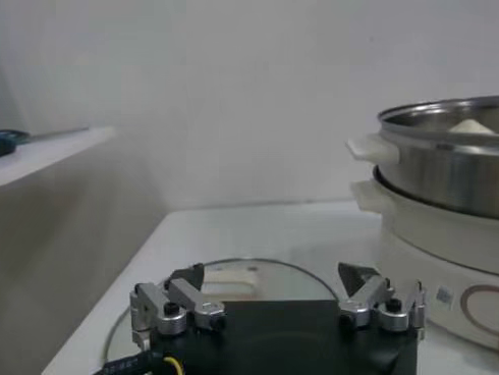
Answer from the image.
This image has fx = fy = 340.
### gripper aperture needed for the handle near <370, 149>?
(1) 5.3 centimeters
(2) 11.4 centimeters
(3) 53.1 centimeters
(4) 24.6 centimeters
1

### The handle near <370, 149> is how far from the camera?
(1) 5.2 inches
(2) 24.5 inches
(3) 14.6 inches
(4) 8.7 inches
3

